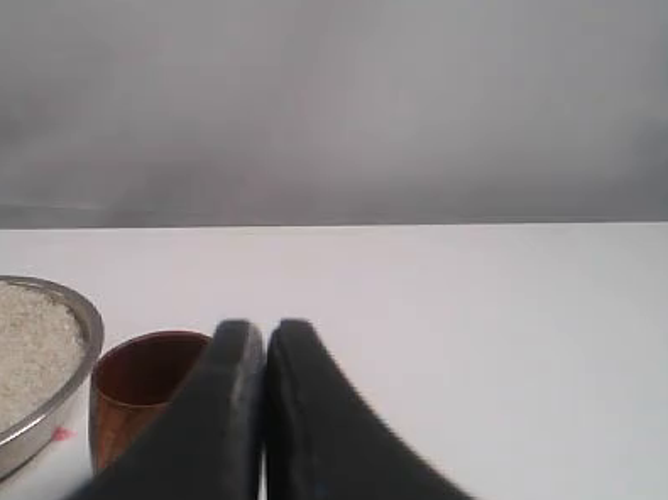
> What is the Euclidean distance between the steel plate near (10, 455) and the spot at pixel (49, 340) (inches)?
About 3.9 in
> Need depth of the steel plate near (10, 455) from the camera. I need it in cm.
About 42.4 cm
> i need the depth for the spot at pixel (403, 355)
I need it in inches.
About 21.4 in
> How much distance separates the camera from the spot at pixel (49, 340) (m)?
About 0.509 m
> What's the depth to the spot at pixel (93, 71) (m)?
About 0.808 m
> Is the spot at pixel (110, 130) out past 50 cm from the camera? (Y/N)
Y
